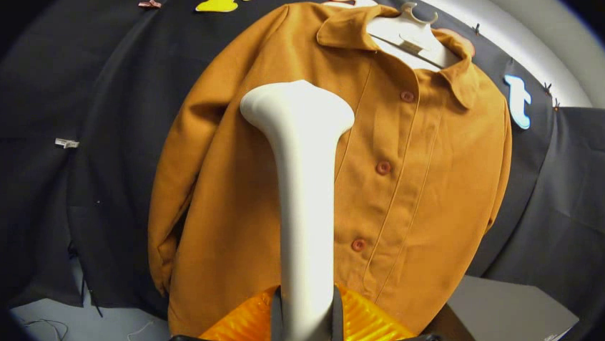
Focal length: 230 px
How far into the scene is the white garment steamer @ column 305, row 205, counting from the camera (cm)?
12.0 centimeters
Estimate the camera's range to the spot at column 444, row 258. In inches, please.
8.9 inches
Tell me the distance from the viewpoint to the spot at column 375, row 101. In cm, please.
23.3 centimeters
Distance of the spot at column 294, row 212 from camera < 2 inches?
Nope
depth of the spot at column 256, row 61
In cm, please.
22.9 centimeters
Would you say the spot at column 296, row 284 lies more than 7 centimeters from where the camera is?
Yep
